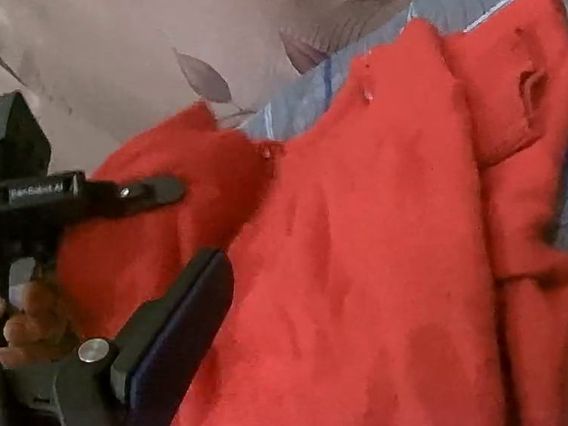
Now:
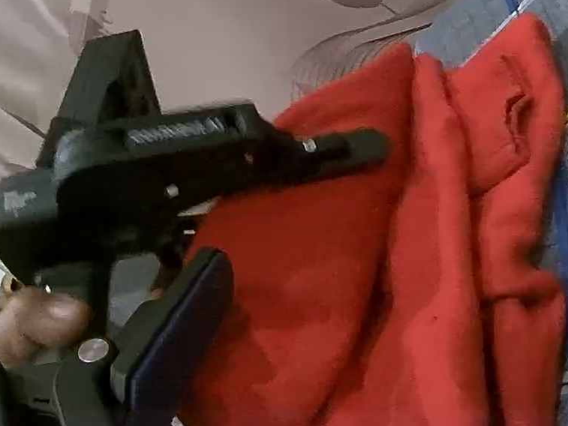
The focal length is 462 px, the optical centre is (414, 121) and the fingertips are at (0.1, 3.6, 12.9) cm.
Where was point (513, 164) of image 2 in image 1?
[526, 139]
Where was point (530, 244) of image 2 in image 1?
[546, 222]
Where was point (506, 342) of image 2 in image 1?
[521, 325]
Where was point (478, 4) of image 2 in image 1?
out of view
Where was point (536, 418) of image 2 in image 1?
[554, 408]
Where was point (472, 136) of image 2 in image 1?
[480, 106]
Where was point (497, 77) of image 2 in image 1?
[512, 49]
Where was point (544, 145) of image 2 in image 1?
[559, 121]
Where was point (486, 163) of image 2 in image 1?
[497, 135]
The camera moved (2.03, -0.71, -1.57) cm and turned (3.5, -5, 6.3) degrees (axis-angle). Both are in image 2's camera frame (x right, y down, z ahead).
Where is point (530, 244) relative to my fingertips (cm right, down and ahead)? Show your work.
In image 1: (546, 222)
Lens distortion: small
Without the rotation = (546, 222) rotated by (-3.5, 5, -6.3) degrees = (606, 237)
Parallax in x = 606 - 530 = 76 px
Pixels from centre = 606 - 414 = 192 px
Depth = (focal length * move right - pixels from centre * move ahead) / parallax = (462 * 2.03 - 192 * (-1.57)) / 76 = (937.86 - (-301.44)) / 76 = 1239.3 / 76 = 16.3 cm
Right of the camera ~ 4.3 cm
Down from the camera ~ 4.6 cm
From the fingertips = (right, down, depth) - fingertips = (4.3, 4.6, 16.3) - (0.1, 3.6, 12.9) = (4.2, 1.0, 3.4) cm
Is that point where the fingertips would close? no
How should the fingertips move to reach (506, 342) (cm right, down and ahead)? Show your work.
In image 1: (521, 325)
Lens distortion: large, but it has little effect on this depth
Without the rotation = (521, 325) rotated by (-3.5, 5, -6.3) degrees = (593, 350)
Parallax in x = 593 - 506 = 87 px
Pixels from centre = 593 - 414 = 179 px
Depth = (focal length * move right - pixels from centre * move ahead) / parallax = (462 * 2.03 - 179 * (-1.57)) / 87 = (937.86 - (-281.03)) / 87 = 1218.89 / 87 = 14.0 cm
Right of the camera ~ 3.1 cm
Down from the camera ~ 7.4 cm
From the fingertips = (right, down, depth) - fingertips = (3.1, 7.4, 14.0) - (0.1, 3.6, 12.9) = (3.0, 3.8, 1.1) cm
Is that point where the fingertips would close? no
